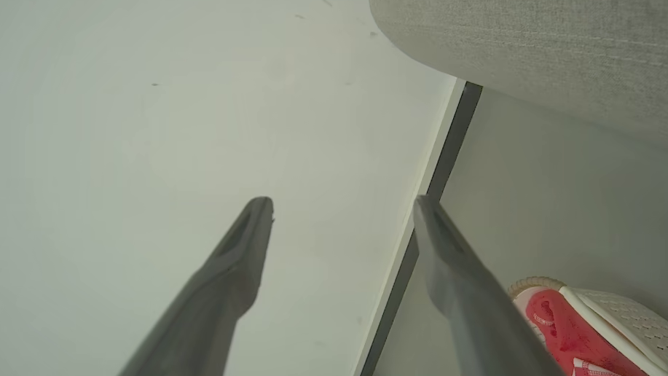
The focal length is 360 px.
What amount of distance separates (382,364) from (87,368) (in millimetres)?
724

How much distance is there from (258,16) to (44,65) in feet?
1.073

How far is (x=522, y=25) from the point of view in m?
0.196

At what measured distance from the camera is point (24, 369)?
2.576 feet

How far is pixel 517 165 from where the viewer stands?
58.5 centimetres

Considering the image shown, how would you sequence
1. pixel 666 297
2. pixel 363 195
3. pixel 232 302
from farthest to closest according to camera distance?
pixel 363 195, pixel 666 297, pixel 232 302

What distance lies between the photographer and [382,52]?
622 millimetres

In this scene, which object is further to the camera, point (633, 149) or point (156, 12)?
point (156, 12)

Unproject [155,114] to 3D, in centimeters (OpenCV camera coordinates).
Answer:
(-29.5, -12.2, 60.4)

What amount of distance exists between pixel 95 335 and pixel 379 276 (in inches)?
25.67

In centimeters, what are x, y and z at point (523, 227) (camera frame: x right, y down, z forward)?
(31.0, 6.5, 55.8)

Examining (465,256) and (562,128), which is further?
(562,128)

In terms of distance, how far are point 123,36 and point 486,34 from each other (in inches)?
21.05

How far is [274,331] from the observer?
88.2cm

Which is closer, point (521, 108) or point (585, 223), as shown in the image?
point (585, 223)

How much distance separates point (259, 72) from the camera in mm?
602

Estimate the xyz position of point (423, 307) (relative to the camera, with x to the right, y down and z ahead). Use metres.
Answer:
(0.208, 0.278, 0.803)

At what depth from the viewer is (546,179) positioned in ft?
1.722

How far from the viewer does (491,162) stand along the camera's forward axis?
64.8cm

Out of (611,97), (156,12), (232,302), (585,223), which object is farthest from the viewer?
(156,12)

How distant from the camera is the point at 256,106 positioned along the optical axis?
62.7 cm

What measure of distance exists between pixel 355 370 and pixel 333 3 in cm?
93.8

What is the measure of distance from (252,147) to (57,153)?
12.36 inches
